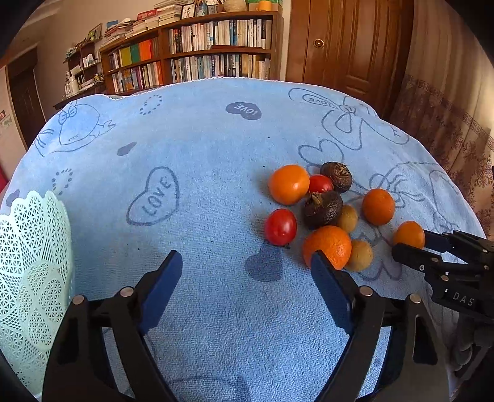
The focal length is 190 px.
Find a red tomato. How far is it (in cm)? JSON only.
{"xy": [280, 225], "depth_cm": 14.2}
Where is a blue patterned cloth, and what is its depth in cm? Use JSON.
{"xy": [151, 173], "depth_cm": 20.6}
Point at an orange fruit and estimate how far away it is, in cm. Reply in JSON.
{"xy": [332, 240], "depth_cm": 12.2}
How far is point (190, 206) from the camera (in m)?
0.18
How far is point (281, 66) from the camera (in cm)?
107.7
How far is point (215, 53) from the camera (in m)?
0.98
